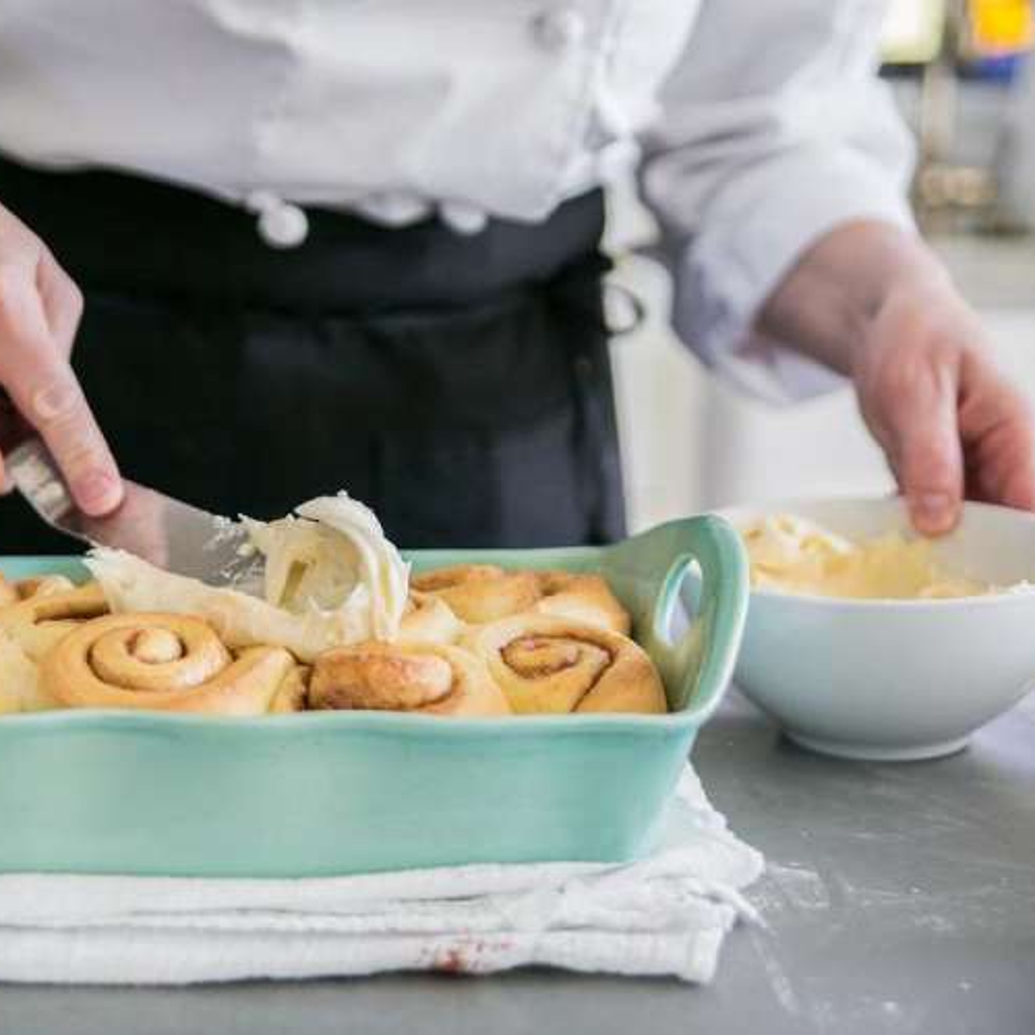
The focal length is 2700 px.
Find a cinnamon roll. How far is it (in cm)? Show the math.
Position in the image: (162, 667)
Endpoints: (42, 661), (288, 675)
Span in pixels = √((288 - 42)² + (675 - 661)²) = 246 px
Real span ≈ 8.5 cm
Distance from the camera = focal length × real span / span in pixels = 2700 × 8.5 / 246 = 93.3 cm
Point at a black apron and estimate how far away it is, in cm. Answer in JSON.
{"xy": [317, 369], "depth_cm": 130.5}
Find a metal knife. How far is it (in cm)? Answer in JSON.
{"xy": [56, 508], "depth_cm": 104.3}
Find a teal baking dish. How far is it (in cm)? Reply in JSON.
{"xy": [230, 762], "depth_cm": 89.8}
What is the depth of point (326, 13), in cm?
121.7
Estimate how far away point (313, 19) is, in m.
1.216
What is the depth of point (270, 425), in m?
1.303
